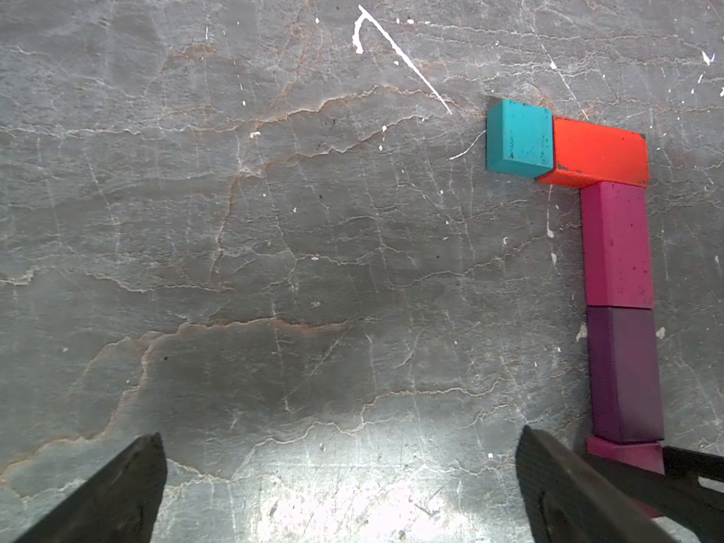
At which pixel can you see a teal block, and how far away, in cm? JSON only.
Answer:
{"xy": [520, 136], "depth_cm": 18.6}

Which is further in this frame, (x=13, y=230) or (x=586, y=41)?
(x=586, y=41)

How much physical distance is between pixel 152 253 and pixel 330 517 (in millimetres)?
126

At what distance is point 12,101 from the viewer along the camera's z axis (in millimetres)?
136

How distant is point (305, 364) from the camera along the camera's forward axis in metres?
0.161

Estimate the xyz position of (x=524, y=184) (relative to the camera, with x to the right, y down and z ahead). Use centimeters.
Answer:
(8.6, -4.5, 20.2)

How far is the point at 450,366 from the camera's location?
0.590 ft

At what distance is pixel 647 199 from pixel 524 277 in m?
0.099

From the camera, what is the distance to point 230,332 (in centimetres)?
15.3

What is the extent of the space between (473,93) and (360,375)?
14.9cm

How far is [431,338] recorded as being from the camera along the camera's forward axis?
17.8cm

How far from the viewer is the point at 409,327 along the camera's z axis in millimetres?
176

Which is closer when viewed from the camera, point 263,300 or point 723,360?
point 263,300

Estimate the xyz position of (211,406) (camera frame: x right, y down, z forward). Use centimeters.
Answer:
(-6.1, 5.0, 14.8)

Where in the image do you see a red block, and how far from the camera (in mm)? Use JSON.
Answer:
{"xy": [597, 158], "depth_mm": 198}

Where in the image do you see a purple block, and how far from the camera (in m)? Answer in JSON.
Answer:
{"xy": [625, 375], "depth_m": 0.191}

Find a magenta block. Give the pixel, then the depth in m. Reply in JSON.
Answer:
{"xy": [616, 243], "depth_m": 0.197}

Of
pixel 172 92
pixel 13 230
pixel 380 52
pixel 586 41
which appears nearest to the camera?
pixel 13 230

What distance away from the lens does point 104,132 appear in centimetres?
14.5

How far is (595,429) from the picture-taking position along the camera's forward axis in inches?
7.77

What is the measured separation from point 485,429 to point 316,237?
0.382 ft
